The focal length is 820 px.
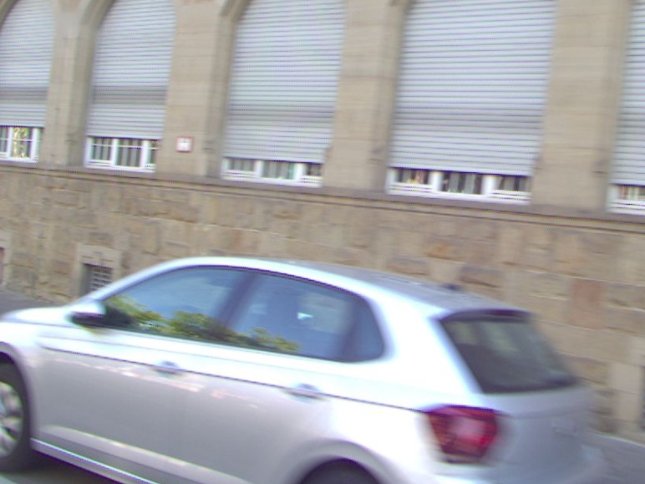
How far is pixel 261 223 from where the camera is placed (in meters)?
10.1

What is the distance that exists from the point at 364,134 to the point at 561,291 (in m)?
2.90

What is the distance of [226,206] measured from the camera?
1058 centimetres

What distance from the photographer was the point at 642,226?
7168mm

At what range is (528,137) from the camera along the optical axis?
27.2ft

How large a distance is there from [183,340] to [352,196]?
16.9 feet

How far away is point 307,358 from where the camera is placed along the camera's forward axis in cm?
385

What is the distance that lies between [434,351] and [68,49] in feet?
35.1

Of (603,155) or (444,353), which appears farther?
(603,155)

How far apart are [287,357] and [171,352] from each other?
23.3 inches

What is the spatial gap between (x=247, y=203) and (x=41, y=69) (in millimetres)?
5288

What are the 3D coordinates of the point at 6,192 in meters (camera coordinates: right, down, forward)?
(-4.84, -0.73, 13.62)

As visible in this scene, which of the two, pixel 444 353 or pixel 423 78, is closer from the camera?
pixel 444 353

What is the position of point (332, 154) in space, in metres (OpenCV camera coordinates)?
(0.14, -0.97, 9.57)

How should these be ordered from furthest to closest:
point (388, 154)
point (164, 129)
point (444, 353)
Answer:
point (164, 129) > point (388, 154) > point (444, 353)

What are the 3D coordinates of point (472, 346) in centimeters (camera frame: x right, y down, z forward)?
(68, 45, 366)

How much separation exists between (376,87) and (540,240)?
2634 mm

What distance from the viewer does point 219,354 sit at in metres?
4.08

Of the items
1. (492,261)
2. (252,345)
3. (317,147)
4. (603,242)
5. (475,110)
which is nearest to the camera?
(252,345)

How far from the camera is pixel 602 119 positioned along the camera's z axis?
7.54m

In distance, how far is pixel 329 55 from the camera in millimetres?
10071

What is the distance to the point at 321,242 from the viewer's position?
9.55 meters
